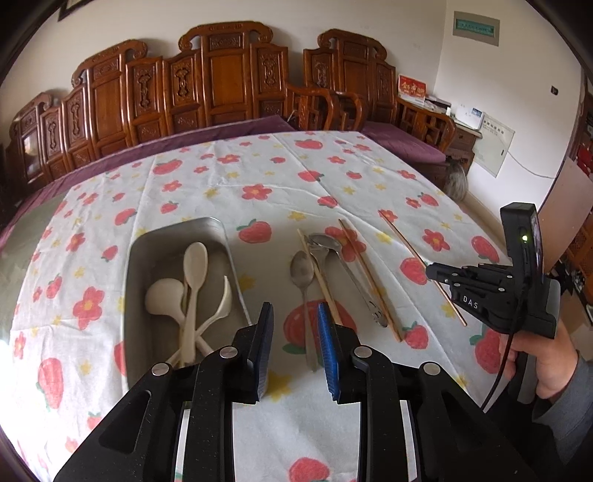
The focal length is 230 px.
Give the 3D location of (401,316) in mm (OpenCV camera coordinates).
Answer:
(126, 77, 246)

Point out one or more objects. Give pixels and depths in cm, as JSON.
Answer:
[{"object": "carved wooden bench", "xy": [222, 81], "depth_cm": 92.5}, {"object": "metal tray", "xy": [166, 237], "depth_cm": 25.4}]

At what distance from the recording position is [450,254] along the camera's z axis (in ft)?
1.068

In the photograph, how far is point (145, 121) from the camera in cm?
87.7

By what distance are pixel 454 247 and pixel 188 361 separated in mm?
434

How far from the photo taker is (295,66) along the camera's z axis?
102.4 centimetres

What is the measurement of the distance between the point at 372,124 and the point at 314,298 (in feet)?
4.323

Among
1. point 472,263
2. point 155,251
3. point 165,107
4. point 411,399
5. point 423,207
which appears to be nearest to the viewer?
point 411,399

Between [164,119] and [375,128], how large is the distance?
3.850ft

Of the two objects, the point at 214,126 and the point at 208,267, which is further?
the point at 214,126

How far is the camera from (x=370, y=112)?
1.274m

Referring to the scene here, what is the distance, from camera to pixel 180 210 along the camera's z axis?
0.355 metres

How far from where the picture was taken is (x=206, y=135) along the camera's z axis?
91.4 cm

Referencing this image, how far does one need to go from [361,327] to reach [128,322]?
0.242 metres

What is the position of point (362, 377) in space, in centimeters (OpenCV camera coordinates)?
(2.3, 4.4, 6.9)

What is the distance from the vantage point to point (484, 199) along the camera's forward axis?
1297mm

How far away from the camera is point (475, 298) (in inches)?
6.28

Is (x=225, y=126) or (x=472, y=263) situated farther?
(x=225, y=126)
